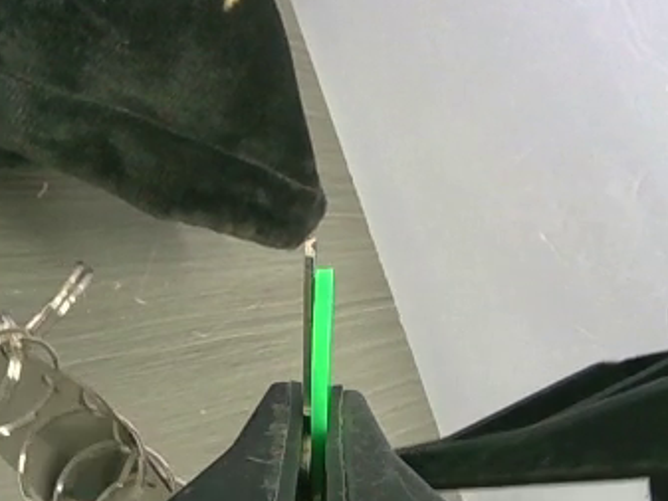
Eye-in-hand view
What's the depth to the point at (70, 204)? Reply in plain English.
Around 19.0 inches.
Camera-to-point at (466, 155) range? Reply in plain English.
Close to 28.8 inches.
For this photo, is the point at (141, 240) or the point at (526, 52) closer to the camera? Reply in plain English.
Looks like the point at (141, 240).
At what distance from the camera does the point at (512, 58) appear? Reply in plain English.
About 27.6 inches from the camera.
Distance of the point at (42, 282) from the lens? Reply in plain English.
The depth is 17.6 inches.
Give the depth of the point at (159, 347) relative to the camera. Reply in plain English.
Depth: 19.3 inches.
